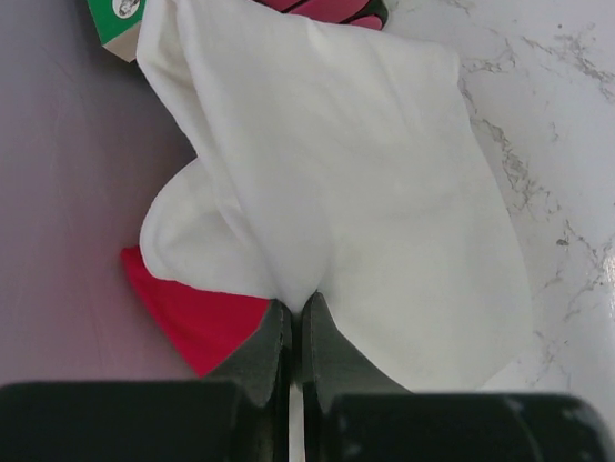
the spot at (493, 119) distance from viewpoint:
42.0 cm
d(the spot at (445, 330), the spot at (360, 20)):
31.6 cm
camera range to the spot at (217, 235):
12.3 cm
depth at the spot at (360, 20):
39.7 cm
distance camera to the spot at (42, 99):
28.6 cm
relative depth the spot at (445, 330) wrt the spot at (369, 132):
3.7 cm
the spot at (81, 80) camera distance:
32.7 cm
distance the spot at (369, 132) to the spot at (493, 119):
32.4 cm
